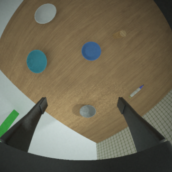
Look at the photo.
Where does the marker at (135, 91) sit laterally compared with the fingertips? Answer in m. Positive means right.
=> 0.277
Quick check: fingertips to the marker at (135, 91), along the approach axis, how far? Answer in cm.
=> 26.3
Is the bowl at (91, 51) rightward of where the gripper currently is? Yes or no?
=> yes
